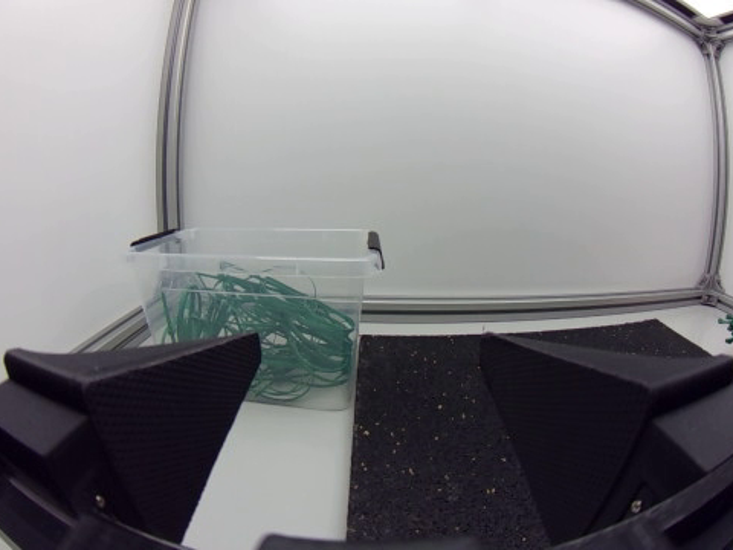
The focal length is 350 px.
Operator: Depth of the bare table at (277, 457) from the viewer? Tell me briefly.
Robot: The camera sees the bare table at (277, 457) at a depth of 11.2 inches.
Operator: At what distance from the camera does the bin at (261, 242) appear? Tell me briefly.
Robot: Measured from the camera, the bin at (261, 242) is 18.6 inches away.
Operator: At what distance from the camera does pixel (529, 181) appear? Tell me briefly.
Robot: The z-distance from the camera to pixel (529, 181) is 23.2 inches.
